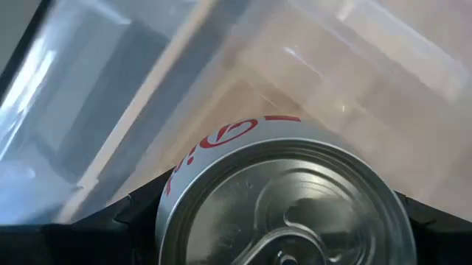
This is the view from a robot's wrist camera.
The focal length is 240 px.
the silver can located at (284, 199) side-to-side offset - Right 0.3 cm.
